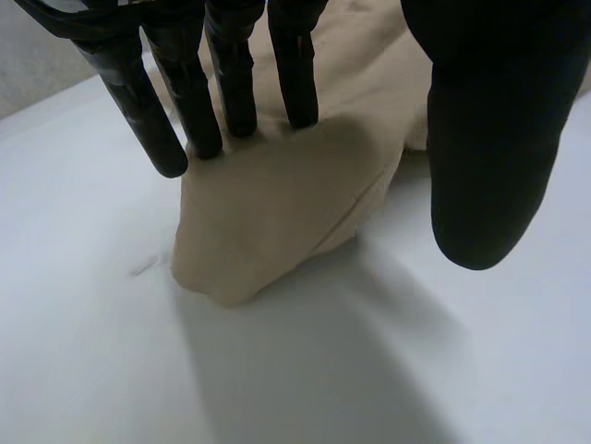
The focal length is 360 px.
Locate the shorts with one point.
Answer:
[269,217]

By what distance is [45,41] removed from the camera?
1.911 ft

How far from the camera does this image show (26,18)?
560 millimetres

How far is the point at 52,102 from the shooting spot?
0.60m

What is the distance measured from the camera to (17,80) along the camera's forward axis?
1.948 ft
